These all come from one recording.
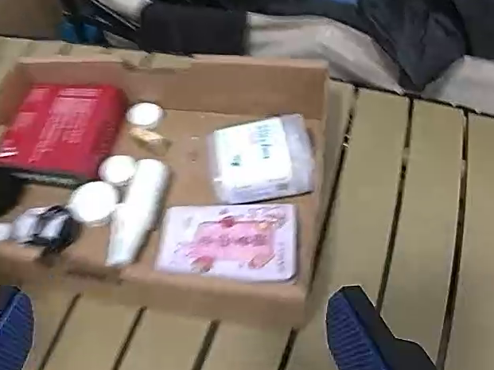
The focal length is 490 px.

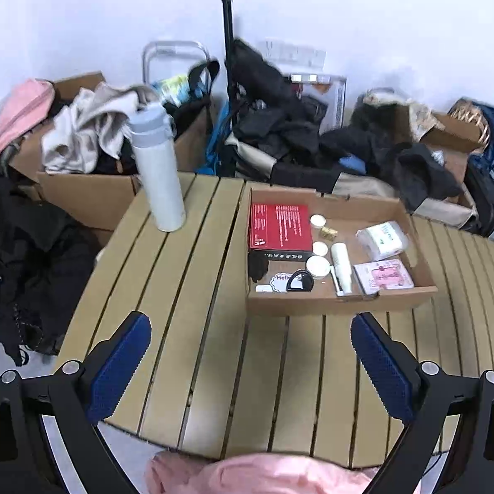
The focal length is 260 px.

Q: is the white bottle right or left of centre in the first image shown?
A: left
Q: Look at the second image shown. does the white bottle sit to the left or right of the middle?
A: right
